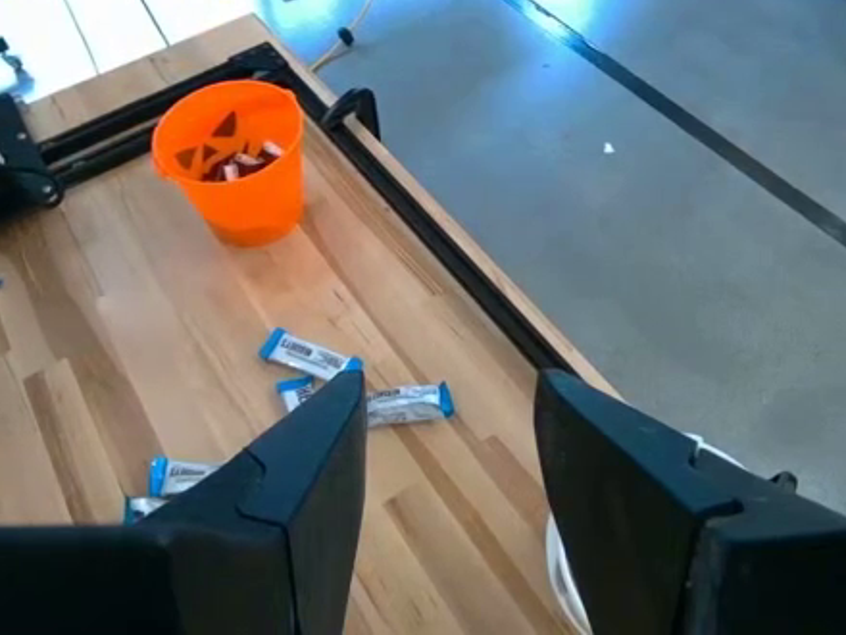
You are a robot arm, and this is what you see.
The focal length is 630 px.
Give me the width of the orange plastic cup, please.
=> 14.1 centimetres
Along the viewing direction, how far away is the orange plastic cup?
=> 67.4 centimetres
